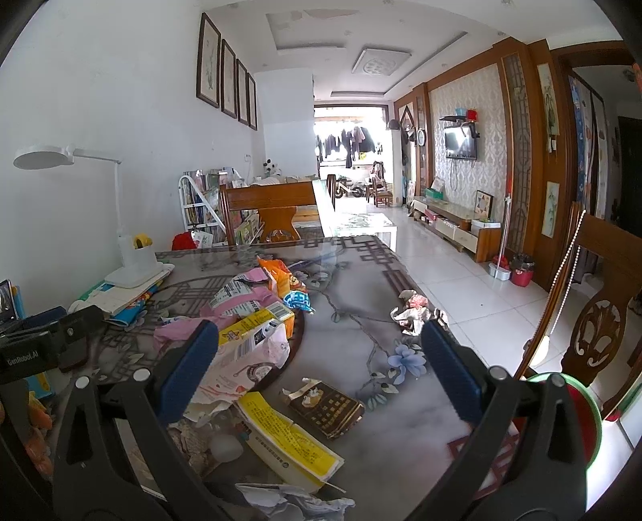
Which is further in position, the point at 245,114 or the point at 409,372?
the point at 245,114

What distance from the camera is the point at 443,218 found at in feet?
9.497

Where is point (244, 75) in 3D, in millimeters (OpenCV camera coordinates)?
(-845, -1989, 2175)

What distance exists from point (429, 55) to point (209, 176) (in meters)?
3.036

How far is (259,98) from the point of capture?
2.944 meters

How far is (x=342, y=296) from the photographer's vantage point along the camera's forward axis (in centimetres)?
47.3

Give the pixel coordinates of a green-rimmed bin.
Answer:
(581, 417)

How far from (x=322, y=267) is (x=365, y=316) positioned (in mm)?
225

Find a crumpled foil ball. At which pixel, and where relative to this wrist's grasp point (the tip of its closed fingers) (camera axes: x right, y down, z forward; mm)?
[413,313], offset (136, 54, 203)

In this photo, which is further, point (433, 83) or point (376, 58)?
point (433, 83)

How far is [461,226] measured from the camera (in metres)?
2.449

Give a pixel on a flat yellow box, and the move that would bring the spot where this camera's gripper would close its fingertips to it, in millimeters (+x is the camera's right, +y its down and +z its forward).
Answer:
(289, 441), offset (-27, 131, 40)

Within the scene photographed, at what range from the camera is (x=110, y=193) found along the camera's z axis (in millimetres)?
592

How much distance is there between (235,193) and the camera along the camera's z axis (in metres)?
0.814

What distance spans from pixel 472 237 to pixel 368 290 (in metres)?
2.312

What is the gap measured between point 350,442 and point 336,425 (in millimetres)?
28

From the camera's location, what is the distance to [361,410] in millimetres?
205

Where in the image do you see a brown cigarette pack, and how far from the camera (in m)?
(327,404), 0.220 m

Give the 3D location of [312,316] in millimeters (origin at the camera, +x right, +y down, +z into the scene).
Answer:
(-11, 113, 417)

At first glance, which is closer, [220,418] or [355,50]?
[220,418]

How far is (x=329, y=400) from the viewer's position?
0.223 m
